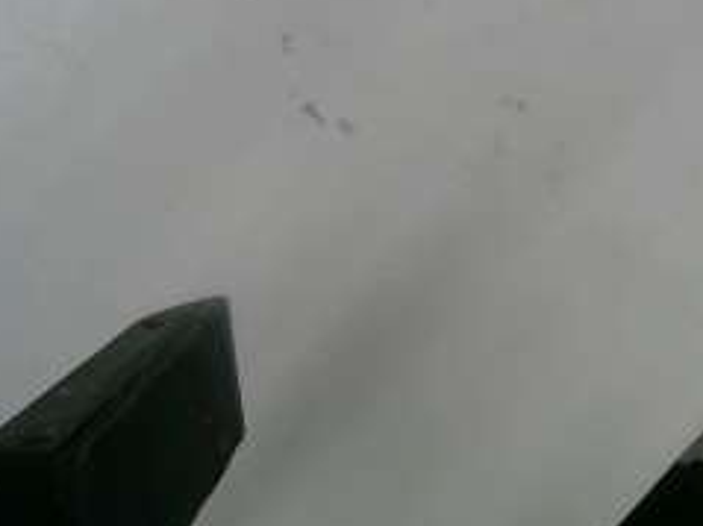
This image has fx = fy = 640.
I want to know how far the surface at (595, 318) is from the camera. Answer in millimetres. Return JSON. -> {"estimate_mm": 190}
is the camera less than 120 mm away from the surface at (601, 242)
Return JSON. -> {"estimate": false}
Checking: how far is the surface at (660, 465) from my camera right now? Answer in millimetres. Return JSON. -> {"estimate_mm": 192}
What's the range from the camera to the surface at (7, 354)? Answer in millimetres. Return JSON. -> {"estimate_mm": 184}
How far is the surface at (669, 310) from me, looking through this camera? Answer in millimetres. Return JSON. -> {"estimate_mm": 191}
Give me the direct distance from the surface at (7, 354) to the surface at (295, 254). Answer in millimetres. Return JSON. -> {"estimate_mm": 79}
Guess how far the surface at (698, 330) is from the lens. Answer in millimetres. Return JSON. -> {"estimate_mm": 191}
